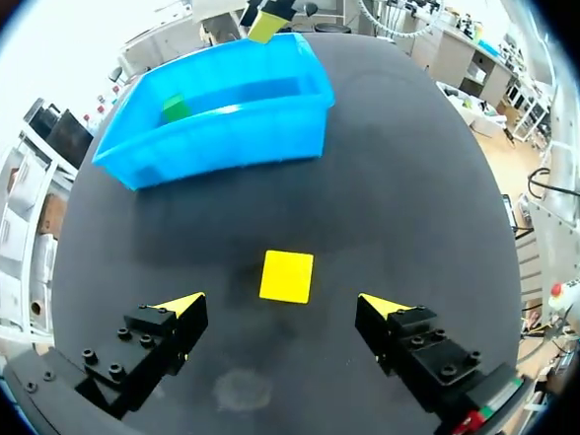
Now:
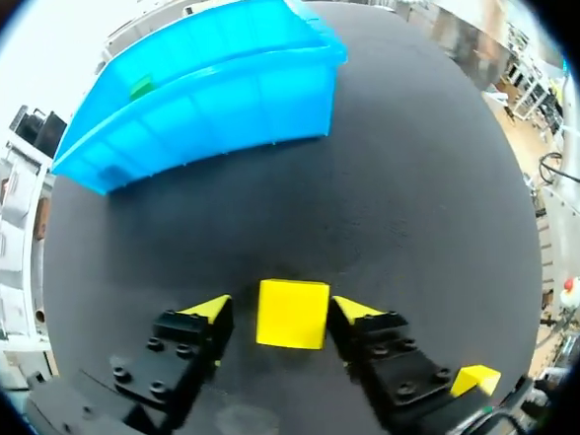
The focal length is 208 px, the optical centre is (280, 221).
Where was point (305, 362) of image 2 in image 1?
[292, 333]
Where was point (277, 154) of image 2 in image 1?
[282, 170]
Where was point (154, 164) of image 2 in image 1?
[185, 169]
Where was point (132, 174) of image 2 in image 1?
[165, 175]
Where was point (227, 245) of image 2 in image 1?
[239, 235]
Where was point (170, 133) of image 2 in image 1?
[202, 147]
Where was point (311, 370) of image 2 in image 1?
[297, 341]
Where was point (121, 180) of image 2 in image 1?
[154, 179]
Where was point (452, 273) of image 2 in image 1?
[422, 271]
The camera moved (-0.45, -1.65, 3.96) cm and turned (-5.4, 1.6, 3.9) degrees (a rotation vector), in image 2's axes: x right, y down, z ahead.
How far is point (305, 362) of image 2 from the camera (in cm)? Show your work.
Same point in image 1: (292, 333)
Lens distortion: too large to triangulate
Depth ≈ 10.2 cm
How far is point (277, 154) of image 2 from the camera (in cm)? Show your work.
Same point in image 1: (282, 170)
Lens distortion: small
With the camera's turn undone = (282, 170) rotated by (5.4, -1.6, -3.9) degrees = (272, 149)
Shift in x = 272 - 277 = -5 px, too small to triangulate
Depth ≈ 13.9 cm
